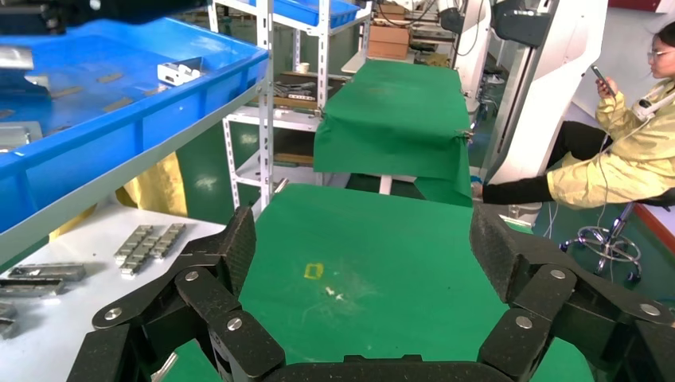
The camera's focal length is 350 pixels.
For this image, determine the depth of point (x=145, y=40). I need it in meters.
Estimated at 0.571 meters.
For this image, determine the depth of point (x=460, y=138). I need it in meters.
Estimated at 0.987 meters.
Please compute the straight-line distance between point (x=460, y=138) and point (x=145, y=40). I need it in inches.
Around 31.2 inches.
